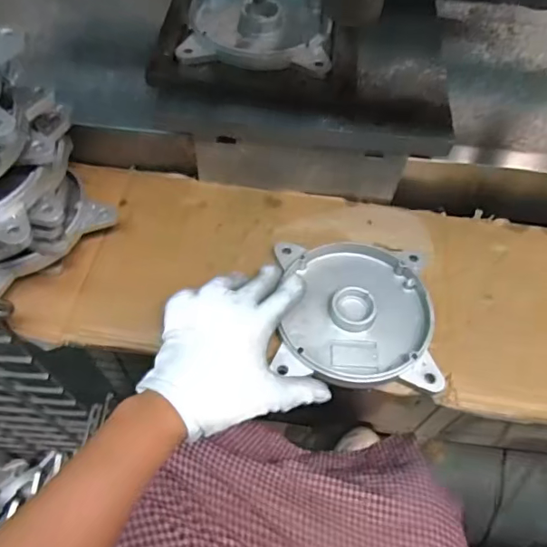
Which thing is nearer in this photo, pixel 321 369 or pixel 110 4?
pixel 321 369

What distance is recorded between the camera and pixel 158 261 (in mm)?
512

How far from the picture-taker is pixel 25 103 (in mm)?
390

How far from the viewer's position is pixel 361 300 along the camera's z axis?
0.464m

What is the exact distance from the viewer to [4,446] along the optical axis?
0.859 metres

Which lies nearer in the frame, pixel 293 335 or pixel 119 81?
pixel 293 335

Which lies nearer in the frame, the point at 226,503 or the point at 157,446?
the point at 157,446

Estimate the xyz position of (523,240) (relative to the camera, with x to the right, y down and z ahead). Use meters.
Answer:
(0.256, -0.034, 0.524)

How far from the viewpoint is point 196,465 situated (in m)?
0.531

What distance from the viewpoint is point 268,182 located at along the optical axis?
534 mm

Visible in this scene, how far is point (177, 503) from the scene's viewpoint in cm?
49.1

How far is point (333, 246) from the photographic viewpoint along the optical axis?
488 millimetres

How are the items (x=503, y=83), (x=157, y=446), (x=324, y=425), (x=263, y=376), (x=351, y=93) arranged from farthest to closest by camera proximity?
(x=324, y=425)
(x=503, y=83)
(x=351, y=93)
(x=263, y=376)
(x=157, y=446)

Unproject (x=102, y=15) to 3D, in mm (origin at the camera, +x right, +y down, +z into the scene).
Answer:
(-211, -319, 631)

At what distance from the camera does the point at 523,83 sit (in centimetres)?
58.5

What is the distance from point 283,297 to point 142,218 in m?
0.189

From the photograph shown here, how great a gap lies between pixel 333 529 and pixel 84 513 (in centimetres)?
28.8

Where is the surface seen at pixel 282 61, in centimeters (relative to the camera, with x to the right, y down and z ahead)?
(0.8, -20.0, 48.0)

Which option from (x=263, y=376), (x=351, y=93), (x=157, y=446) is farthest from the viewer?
(x=351, y=93)

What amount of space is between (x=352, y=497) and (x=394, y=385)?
194 mm

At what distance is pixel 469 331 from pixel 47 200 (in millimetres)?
385

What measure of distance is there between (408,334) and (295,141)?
209mm

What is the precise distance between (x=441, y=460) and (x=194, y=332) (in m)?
0.942
